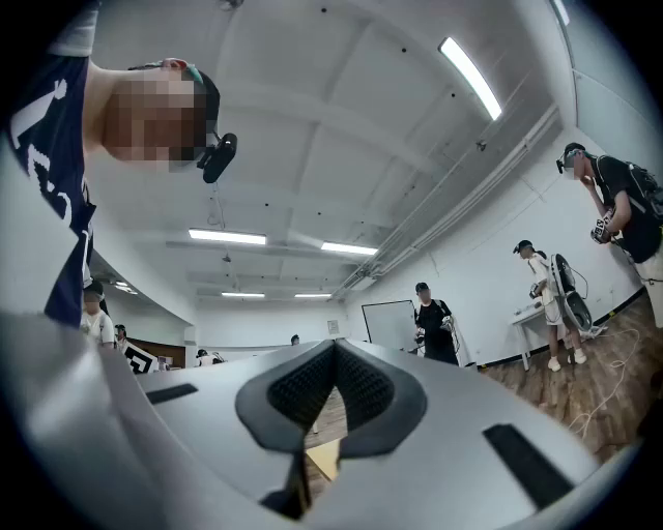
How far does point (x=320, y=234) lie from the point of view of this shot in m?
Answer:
3.86 m
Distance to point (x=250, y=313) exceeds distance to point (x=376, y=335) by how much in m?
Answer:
3.08 m
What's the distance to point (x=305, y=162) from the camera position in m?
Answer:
2.38 m
